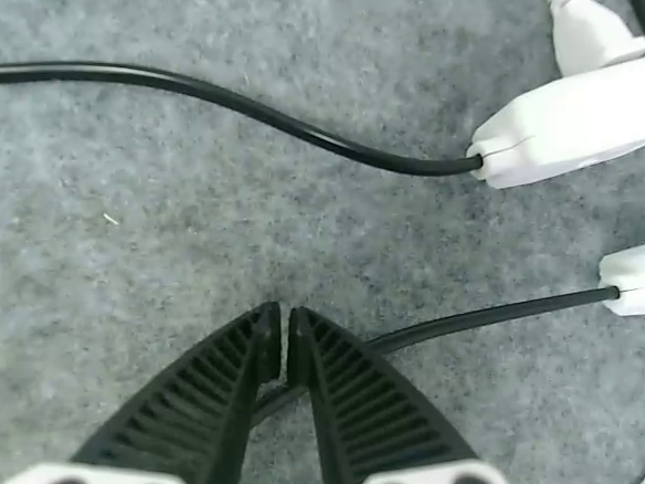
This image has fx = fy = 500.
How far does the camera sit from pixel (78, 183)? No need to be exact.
Approximately 13 cm.

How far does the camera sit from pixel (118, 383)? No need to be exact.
Approximately 13 cm.

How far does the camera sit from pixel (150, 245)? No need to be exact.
Approximately 13 cm.

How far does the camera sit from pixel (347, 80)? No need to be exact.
Approximately 15 cm.

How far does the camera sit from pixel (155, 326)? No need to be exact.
Approximately 13 cm.

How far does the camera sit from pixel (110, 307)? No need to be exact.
Approximately 13 cm.

